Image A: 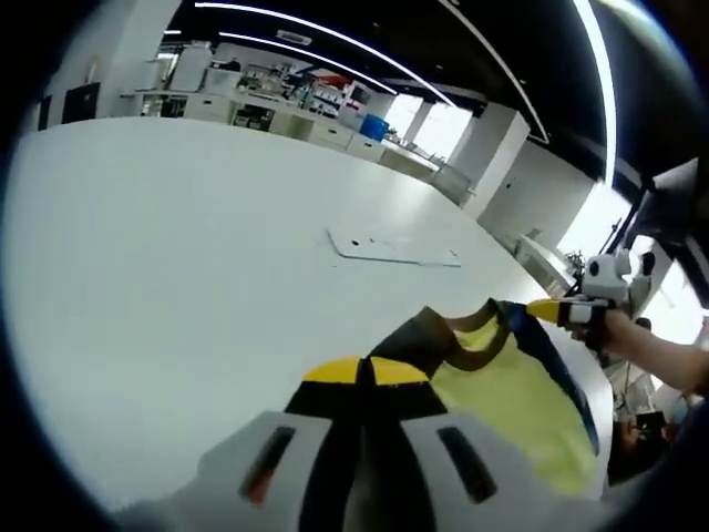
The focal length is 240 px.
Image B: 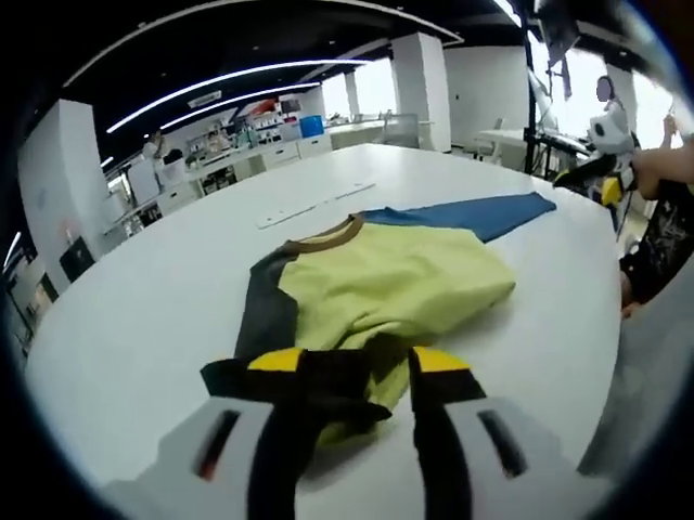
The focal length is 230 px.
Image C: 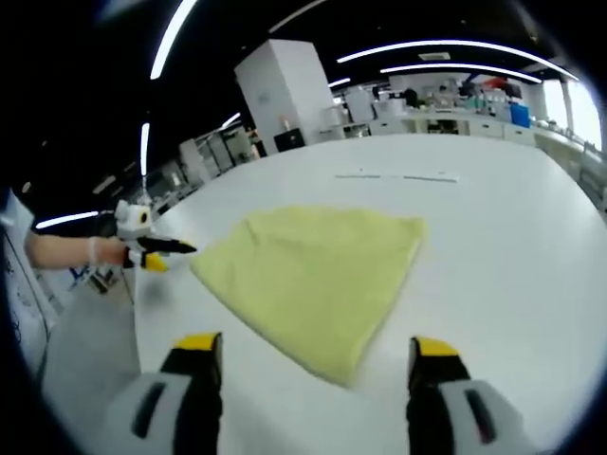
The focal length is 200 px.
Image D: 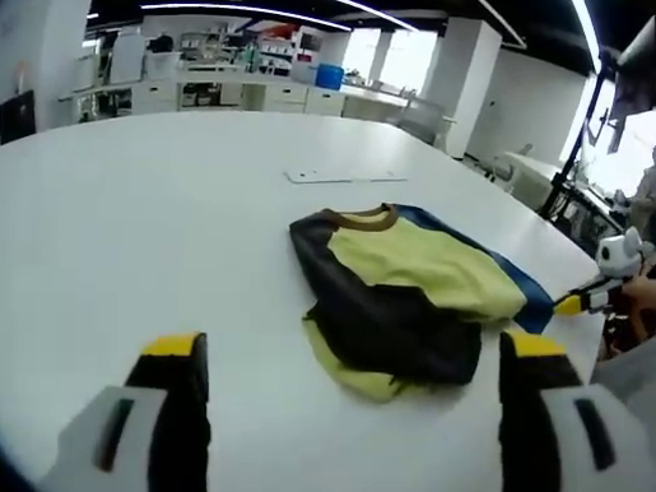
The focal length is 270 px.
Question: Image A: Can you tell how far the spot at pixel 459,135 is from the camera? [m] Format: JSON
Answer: {"result_m": 4.38}

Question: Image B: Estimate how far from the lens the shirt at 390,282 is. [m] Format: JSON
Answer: {"result_m": 0.21}

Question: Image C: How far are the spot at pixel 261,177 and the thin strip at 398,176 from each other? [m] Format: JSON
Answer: {"result_m": 0.58}

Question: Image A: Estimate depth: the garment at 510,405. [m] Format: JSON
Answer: {"result_m": 0.16}

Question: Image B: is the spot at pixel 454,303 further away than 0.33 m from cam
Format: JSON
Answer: {"result": false}

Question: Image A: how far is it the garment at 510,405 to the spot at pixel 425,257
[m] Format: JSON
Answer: {"result_m": 0.26}

